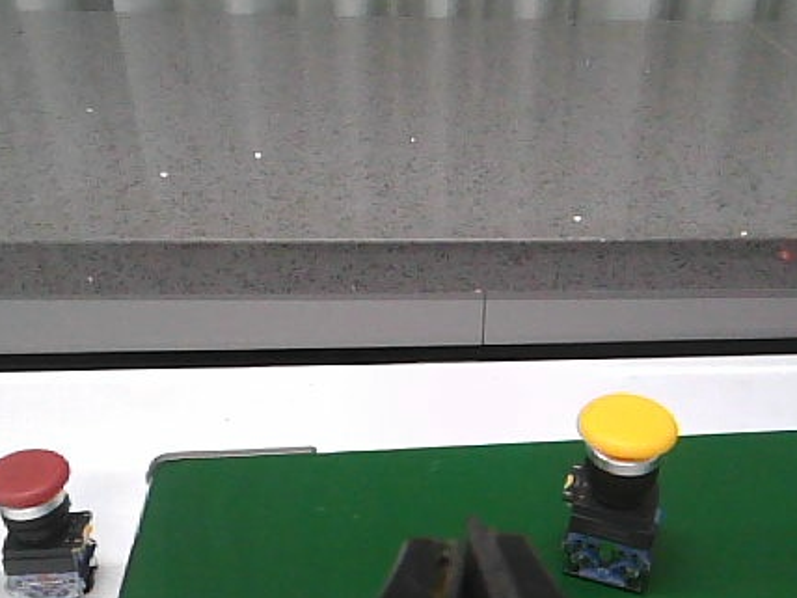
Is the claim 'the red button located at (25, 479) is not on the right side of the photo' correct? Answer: yes
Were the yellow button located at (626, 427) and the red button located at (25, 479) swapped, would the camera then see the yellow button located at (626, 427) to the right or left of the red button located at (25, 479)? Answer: left
